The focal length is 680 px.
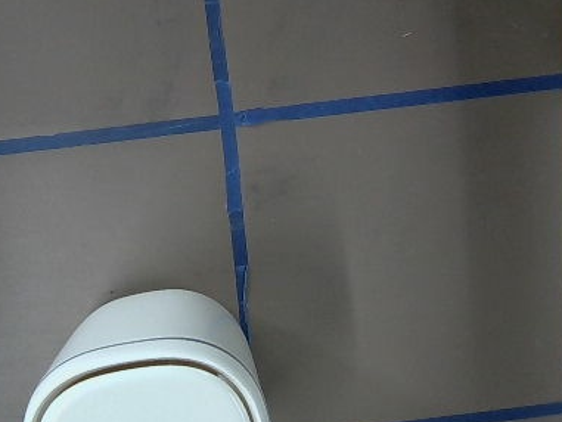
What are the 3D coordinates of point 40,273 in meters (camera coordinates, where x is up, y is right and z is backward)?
(-0.044, -0.168, -0.464)

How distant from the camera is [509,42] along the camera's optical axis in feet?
1.557

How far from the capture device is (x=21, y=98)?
0.442 m

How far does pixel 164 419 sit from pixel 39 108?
22.5 cm

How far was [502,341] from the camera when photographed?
51.2 cm

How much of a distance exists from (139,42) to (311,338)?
0.785 feet

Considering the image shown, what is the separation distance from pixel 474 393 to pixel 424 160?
0.180 meters

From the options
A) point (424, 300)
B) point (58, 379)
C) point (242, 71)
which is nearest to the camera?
point (58, 379)

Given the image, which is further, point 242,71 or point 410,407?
point 410,407

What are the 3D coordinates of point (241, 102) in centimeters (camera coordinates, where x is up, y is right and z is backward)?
(7.3, -2.7, -46.0)

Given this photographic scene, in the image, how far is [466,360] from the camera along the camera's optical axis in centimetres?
51.2

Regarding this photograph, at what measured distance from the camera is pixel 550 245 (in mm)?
504

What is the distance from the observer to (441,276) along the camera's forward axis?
49.8 cm

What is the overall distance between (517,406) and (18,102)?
42.1 centimetres

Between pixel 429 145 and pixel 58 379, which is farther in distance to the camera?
pixel 429 145

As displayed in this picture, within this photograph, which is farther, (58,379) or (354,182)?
(354,182)

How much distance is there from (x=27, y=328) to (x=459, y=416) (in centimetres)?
32.4

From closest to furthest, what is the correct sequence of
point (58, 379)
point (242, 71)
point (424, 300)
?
point (58, 379) < point (242, 71) < point (424, 300)

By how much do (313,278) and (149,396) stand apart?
0.175 meters

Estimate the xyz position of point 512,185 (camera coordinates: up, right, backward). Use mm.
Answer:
(18, 161, -492)

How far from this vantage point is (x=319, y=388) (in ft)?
1.648

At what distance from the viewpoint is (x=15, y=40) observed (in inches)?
17.14

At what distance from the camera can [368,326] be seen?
0.498m
